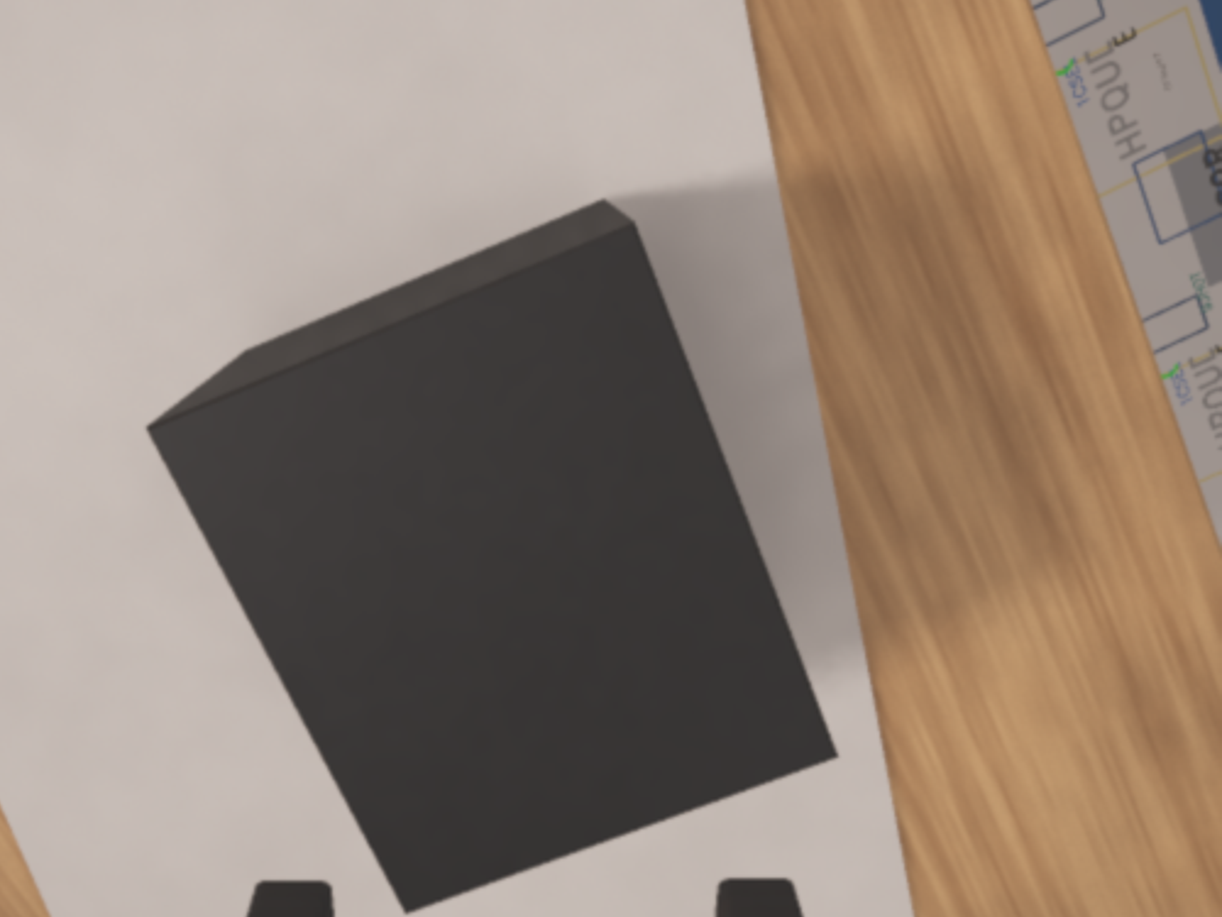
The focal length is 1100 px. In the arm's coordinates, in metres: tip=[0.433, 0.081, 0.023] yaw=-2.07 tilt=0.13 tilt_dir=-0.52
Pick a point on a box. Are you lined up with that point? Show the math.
Box: pixel (499, 558)
Going straight down, the gripper lands at: (523, 586)
Error right in the picture ≈ -0.005 m
Error up in the picture ≈ 0.007 m
Picture right, in the arm's axes = (cos(yaw), sin(yaw)) = (cos(-2.07), sin(-2.07)) = (-0.479, -0.878)
Picture up, in the arm's axes = (-sin(yaw), cos(yaw)) = (0.878, -0.479)
Move = error right · picture right + error up · picture up = -0.005 · (-0.479, -0.878) + 0.007 · (0.878, -0.479) = (0.009, 0.001) m
Goal = tip + move = (0.433, 0.081) + (0.009, 0.001) = (0.442, 0.082) m
Length of the move = √(0.009² + 0.001²) = 0.009 m
Lined up (within 0.02 m)? 0.009 < 0.02, so yes
